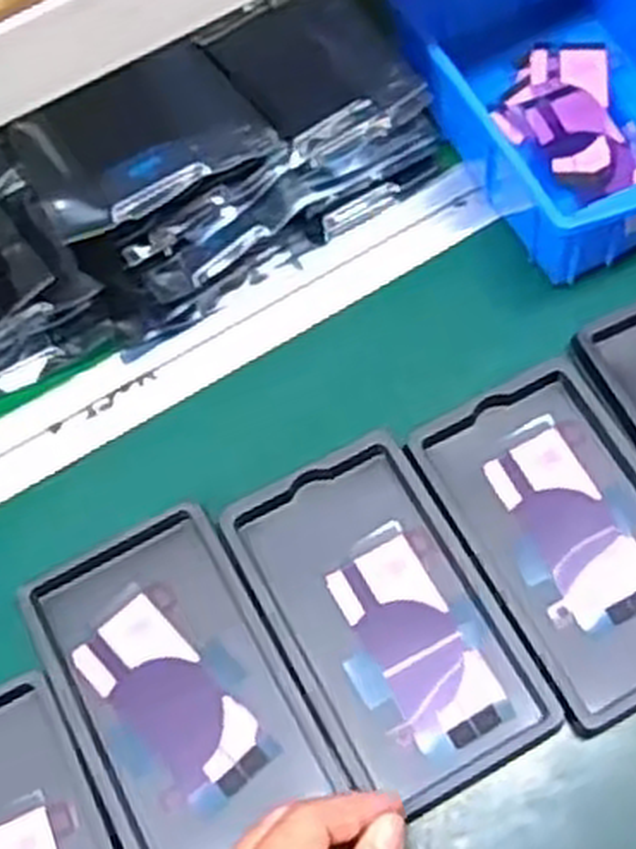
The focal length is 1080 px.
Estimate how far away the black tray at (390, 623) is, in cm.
48.8
